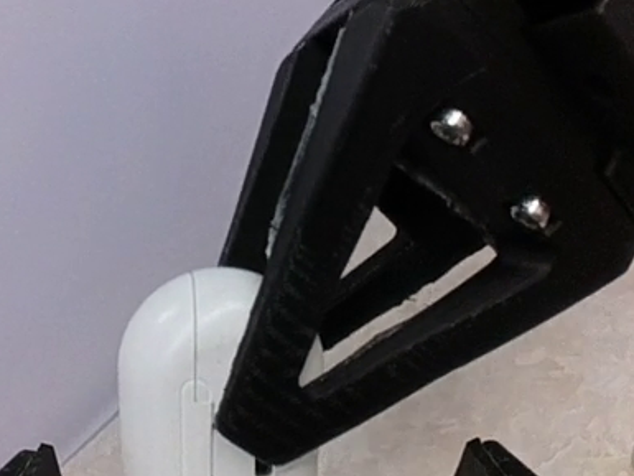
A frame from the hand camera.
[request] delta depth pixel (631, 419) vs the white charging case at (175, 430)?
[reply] 0.227 meters
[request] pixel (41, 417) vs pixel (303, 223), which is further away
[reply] pixel (41, 417)
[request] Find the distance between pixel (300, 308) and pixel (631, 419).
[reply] 0.329 meters
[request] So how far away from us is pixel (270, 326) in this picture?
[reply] 0.089 meters
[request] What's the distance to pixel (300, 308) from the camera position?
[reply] 0.089 meters
